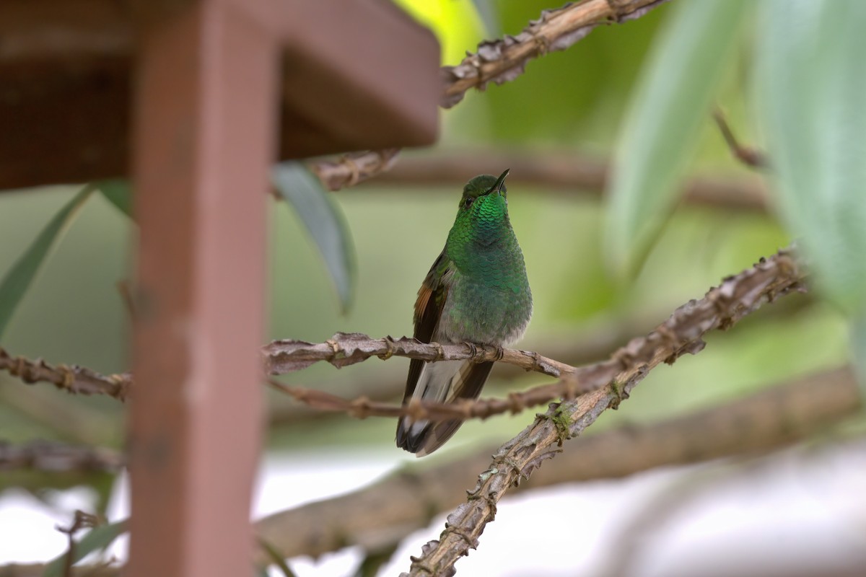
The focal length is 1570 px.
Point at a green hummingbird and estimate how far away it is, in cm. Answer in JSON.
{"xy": [467, 308], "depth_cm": 52.2}
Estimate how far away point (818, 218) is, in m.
0.27
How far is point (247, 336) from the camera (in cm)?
28.0
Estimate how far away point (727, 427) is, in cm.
57.0
